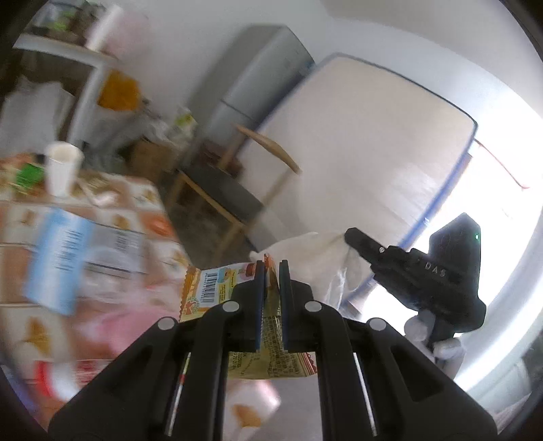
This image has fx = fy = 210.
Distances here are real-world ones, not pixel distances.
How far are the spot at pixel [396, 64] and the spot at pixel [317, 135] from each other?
96.6 cm.
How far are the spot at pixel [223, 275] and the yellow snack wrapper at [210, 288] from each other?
1.4 cm.
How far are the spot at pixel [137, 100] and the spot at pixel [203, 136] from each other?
68.4 cm.
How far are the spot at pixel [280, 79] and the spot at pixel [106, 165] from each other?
157.2 cm.
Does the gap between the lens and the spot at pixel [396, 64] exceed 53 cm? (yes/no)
Yes.
